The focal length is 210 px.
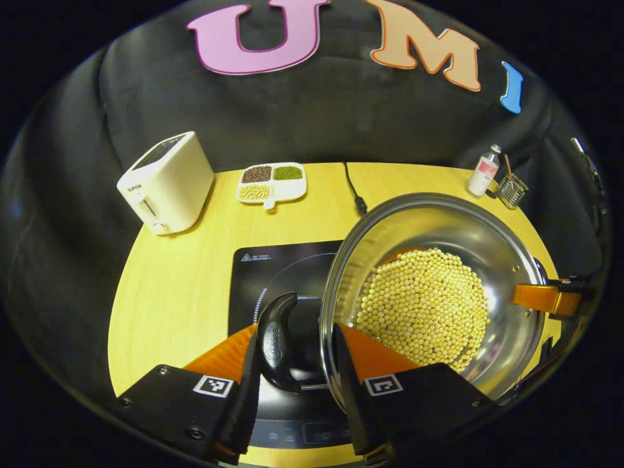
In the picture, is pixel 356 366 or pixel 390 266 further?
pixel 390 266

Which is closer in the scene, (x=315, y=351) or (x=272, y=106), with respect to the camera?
(x=315, y=351)

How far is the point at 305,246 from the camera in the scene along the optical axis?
285mm

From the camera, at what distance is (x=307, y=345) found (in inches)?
7.53

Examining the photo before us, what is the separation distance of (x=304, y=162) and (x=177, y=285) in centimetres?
44.9

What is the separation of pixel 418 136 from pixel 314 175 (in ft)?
1.073

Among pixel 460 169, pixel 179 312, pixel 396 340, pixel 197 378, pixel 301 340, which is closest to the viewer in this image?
pixel 197 378

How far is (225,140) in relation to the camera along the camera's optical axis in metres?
0.442

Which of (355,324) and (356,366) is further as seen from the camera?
(355,324)

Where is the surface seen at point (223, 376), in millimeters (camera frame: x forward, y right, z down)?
(71, -41, 78)

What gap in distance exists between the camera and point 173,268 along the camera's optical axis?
30.1 centimetres

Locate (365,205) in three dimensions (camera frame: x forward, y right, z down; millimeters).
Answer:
(389, 104, -62)

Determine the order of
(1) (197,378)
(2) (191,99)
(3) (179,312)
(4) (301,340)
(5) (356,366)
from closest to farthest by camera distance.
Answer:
1. (1) (197,378)
2. (5) (356,366)
3. (4) (301,340)
4. (3) (179,312)
5. (2) (191,99)

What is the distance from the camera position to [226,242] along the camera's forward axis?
34.6 cm

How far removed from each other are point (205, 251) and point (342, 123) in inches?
17.43

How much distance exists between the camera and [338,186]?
0.459m

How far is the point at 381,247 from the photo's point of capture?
20.3 centimetres

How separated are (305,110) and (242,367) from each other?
51.5 centimetres

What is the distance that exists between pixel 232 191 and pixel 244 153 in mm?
129

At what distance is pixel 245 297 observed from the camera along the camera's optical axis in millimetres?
236

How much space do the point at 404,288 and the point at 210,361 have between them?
0.190 m

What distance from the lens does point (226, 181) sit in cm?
48.0

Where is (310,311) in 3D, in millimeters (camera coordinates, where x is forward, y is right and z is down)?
(210, -1, 95)
